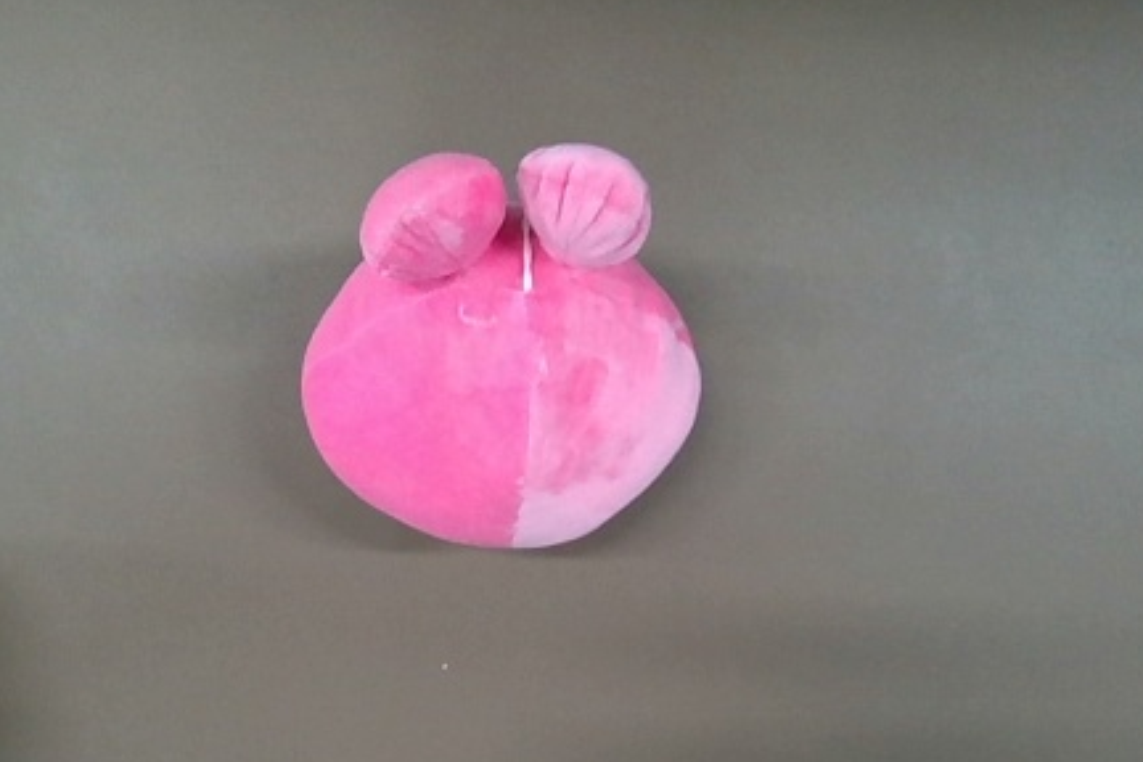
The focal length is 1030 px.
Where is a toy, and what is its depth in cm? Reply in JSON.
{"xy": [498, 371], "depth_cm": 42.1}
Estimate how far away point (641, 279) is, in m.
0.45
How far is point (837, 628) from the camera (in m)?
0.58
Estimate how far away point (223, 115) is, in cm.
54.0
